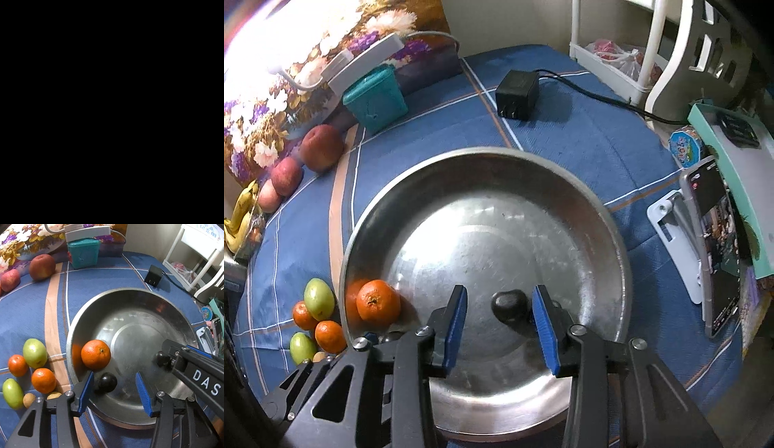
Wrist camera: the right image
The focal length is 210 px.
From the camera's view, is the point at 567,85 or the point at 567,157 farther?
the point at 567,85

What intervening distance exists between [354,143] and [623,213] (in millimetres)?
376

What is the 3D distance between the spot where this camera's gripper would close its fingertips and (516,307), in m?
0.02

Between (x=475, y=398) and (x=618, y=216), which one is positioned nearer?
(x=475, y=398)

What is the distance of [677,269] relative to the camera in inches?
5.73

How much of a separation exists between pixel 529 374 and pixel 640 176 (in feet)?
0.71

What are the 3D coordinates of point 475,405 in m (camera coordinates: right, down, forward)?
(-0.017, 0.132, 0.127)

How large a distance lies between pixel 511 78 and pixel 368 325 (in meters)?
0.30

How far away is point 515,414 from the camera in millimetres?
113

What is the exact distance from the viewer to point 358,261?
6.32 inches

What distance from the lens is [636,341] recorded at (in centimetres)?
6.4

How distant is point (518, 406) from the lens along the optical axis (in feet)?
0.39

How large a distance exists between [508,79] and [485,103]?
0.169 ft

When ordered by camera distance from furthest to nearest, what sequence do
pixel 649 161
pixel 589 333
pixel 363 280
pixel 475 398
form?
pixel 649 161 → pixel 363 280 → pixel 475 398 → pixel 589 333

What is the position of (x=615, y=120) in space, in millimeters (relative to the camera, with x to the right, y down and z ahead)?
(149, -147, 208)

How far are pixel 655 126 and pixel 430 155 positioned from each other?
0.989 feet

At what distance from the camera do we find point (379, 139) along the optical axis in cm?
24.3

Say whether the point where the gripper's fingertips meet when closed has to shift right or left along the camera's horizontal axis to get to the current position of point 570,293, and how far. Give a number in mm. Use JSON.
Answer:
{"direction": "right", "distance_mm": 56}

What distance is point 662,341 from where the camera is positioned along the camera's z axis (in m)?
0.13

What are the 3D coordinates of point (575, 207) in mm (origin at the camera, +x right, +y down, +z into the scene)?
(60, -23, 155)

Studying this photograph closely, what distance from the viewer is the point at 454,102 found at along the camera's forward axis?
0.812 feet

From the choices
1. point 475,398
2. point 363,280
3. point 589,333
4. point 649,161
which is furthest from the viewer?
point 649,161

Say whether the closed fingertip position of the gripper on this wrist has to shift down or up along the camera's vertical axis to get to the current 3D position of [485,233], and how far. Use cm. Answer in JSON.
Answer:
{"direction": "up", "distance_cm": 4.0}

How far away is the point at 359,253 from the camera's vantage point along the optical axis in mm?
162

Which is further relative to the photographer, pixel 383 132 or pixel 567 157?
pixel 383 132

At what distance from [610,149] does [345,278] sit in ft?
0.96

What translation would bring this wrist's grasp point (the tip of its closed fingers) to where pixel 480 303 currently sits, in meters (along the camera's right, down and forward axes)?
(-0.015, 0.016, 0.033)
